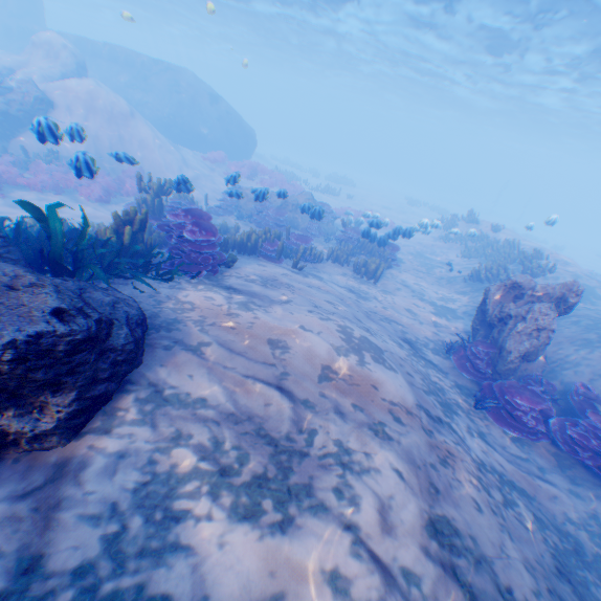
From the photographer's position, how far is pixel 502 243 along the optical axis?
17.9 metres

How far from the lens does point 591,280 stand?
1393 centimetres

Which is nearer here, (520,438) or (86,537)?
(86,537)

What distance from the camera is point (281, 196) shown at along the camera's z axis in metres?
10.3

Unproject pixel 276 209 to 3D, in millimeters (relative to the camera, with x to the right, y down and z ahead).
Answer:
(-1087, -4237, 15858)

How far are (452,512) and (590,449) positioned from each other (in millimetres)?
4766

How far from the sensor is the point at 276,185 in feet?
74.5

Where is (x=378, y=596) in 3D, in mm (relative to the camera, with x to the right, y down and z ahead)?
(600, 2268, 2512)

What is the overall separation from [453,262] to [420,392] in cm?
1466

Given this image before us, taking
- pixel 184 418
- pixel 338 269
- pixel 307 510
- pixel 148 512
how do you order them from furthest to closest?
pixel 338 269
pixel 184 418
pixel 307 510
pixel 148 512

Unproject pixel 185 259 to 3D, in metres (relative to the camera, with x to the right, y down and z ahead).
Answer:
(-2.55, -0.91, 7.54)

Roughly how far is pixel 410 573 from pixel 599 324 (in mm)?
10538

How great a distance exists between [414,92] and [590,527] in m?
53.1

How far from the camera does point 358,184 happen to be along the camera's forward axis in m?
46.3

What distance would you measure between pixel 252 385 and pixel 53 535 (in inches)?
85.4

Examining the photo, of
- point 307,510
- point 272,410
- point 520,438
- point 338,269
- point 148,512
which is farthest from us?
point 338,269

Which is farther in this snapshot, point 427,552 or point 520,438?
point 520,438

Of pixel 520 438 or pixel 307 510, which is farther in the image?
pixel 520 438

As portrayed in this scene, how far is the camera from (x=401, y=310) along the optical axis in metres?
11.4

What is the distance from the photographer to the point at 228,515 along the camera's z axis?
2.76 meters

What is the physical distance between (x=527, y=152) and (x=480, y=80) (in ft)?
190

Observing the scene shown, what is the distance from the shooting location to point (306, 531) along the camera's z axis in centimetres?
278

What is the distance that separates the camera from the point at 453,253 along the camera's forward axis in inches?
785
